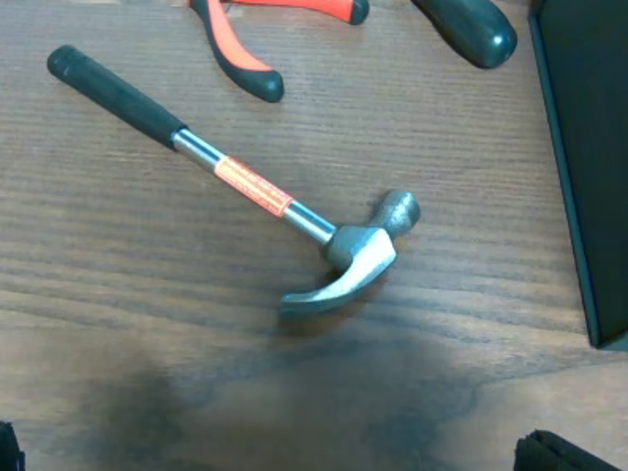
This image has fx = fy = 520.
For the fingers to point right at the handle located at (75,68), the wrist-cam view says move up.
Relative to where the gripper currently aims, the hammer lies 3.1 cm right and 0.1 cm up.
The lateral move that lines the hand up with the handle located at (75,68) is 8.9 cm left.
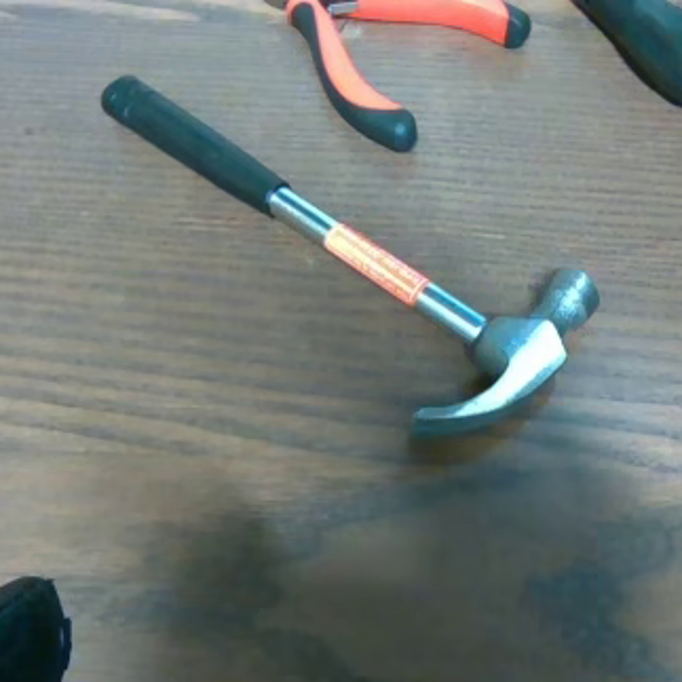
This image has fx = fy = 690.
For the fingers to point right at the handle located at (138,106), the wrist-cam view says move up.
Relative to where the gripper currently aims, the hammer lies 3.1 cm right and 0.1 cm up.
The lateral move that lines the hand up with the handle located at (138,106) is 8.9 cm left.
